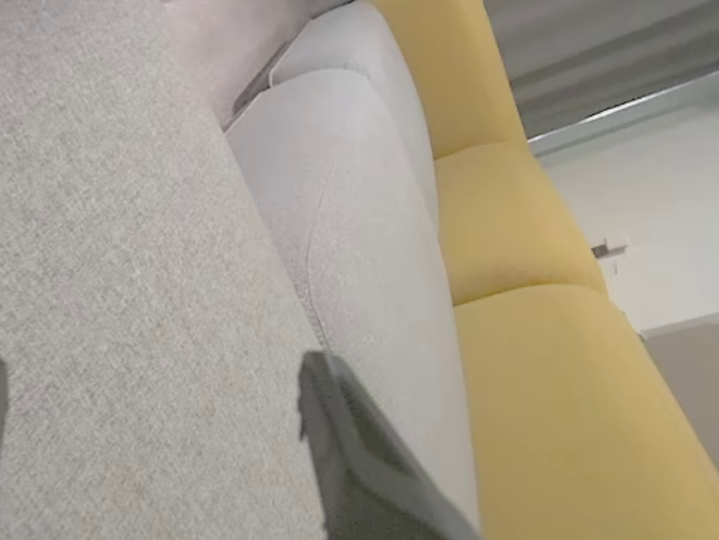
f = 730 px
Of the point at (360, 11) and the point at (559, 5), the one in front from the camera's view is the point at (360, 11).
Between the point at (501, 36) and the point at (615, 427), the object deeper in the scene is the point at (501, 36).
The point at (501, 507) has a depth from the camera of 1.15 m.
